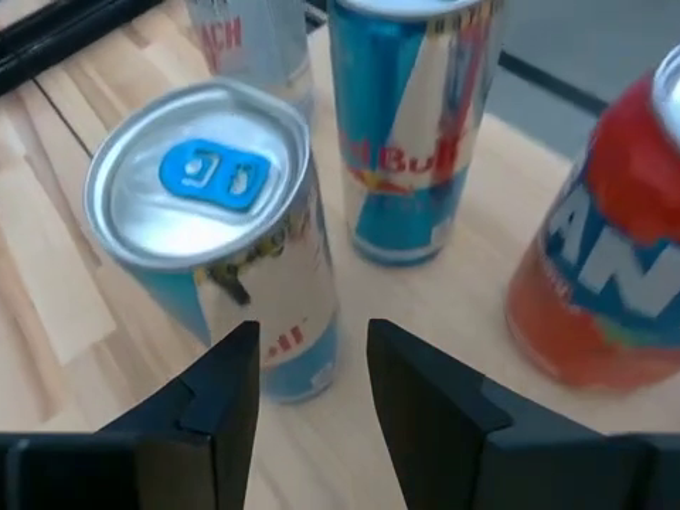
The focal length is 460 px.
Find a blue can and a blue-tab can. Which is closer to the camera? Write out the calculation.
Blue can: pixel (412, 48), depth ≈ 12.6 cm
Blue-tab can: pixel (204, 206), depth ≈ 9.8 cm
Depths: 9.8 < 12.6
Closer to the camera: blue-tab can
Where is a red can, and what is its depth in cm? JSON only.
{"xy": [621, 298], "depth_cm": 12.7}
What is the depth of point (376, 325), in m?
0.10
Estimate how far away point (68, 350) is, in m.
0.29
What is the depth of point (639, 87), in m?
0.11
